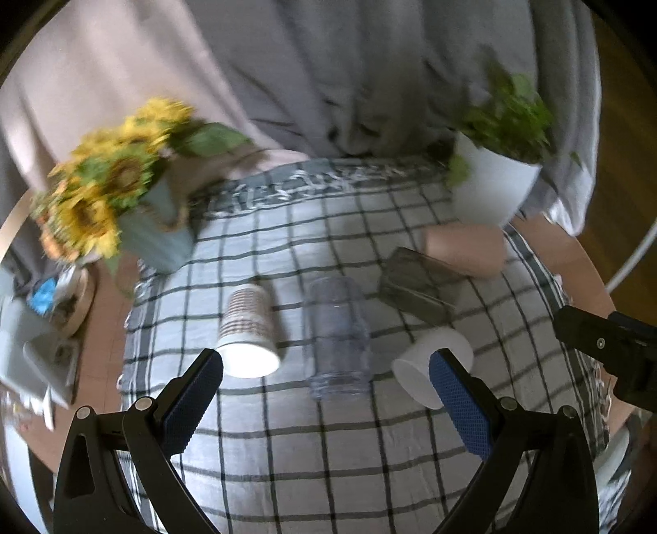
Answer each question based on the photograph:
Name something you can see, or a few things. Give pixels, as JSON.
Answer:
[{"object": "clear cup", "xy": [336, 335]}]

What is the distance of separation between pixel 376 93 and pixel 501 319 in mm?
373

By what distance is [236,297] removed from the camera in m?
0.28

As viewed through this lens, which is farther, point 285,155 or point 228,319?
point 285,155

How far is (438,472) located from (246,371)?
0.24 m

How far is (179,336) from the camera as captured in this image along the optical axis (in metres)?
0.31

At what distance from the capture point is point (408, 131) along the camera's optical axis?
37.0cm

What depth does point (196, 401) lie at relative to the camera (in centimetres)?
7.9

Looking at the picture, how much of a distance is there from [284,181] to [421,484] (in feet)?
1.63

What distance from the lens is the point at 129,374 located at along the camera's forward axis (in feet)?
0.91

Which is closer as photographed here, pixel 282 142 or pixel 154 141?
pixel 154 141

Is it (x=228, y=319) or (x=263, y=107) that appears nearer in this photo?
(x=228, y=319)

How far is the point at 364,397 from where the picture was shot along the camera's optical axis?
0.25 meters

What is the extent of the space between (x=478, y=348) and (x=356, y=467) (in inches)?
7.75

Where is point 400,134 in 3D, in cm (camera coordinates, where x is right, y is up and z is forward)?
(12.9, 24.9, 37.0)

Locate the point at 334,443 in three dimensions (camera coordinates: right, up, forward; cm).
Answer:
(1.0, -17.1, 22.3)

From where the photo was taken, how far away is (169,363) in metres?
0.29

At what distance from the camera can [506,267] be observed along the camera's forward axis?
1.040 ft
